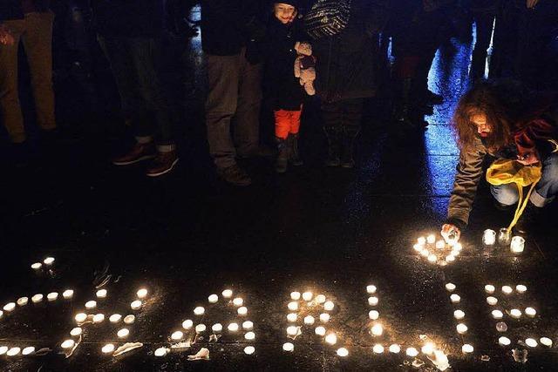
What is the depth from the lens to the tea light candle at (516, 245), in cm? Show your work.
Opposite edges: (517, 235), (517, 254)
Actual size across the view ≈ 14.0 cm
Size in the image = 254 − 235 = 19 px
Focal length ≈ 500 px
Depth = focal length × actual size / size in the image = 500 × 14.0 / 19 = 368.4 cm
